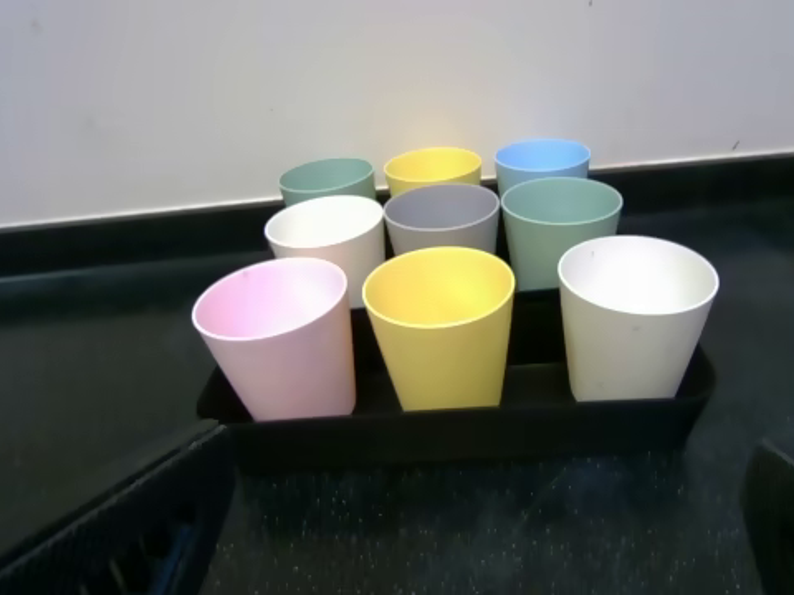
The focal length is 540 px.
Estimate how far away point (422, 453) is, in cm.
28.0
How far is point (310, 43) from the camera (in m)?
0.42
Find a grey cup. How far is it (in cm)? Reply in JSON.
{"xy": [444, 214], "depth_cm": 36.9}
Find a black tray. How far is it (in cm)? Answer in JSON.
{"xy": [540, 423], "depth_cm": 27.1}
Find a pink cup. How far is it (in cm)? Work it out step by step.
Pixel: (270, 314)
Endpoints: (267, 261), (278, 418)
Size in pixels = sqrt((278 - 267)^2 + (418 - 261)^2) = 157 px
Physical size: about 8.4 cm
Distance = focal length * physical size / size in pixels = 540 * 8.4 / 157 = 28.9 cm
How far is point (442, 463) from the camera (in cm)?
28.6
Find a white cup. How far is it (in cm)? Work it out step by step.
Pixel: (639, 283)
Endpoints: (636, 237), (643, 397)
Size in pixels = sqrt((643 - 636)^2 + (397 - 237)^2) = 160 px
Physical size: about 8.5 cm
Distance = focal length * physical size / size in pixels = 540 * 8.5 / 160 = 28.7 cm
